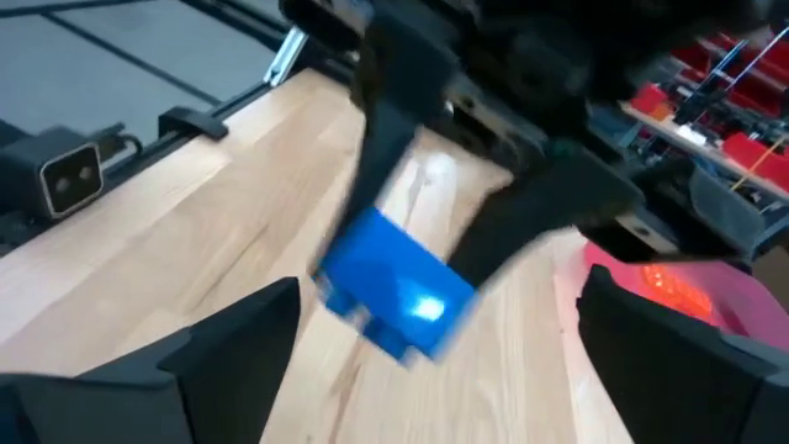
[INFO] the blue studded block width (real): 0.033 m
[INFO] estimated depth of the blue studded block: 0.089 m
